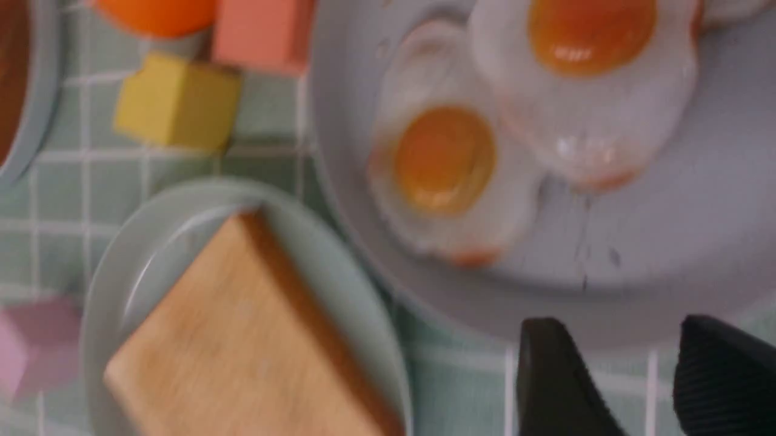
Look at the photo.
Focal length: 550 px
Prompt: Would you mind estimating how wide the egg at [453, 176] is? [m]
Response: ~0.058 m

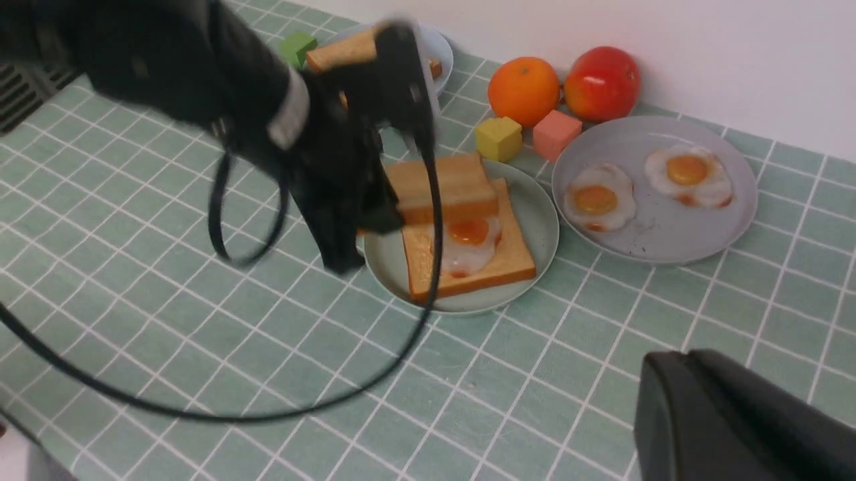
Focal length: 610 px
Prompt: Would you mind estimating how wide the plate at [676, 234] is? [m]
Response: ~0.188 m

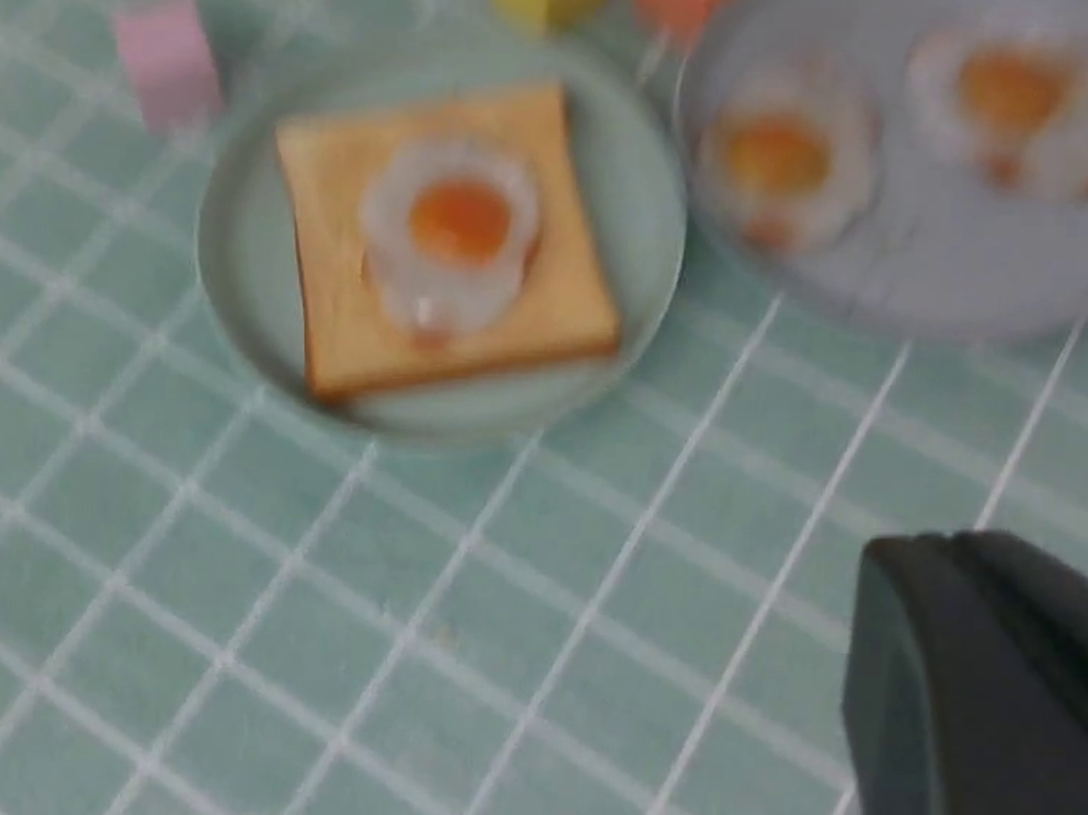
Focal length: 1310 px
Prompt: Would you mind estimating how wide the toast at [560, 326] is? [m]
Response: ~0.111 m

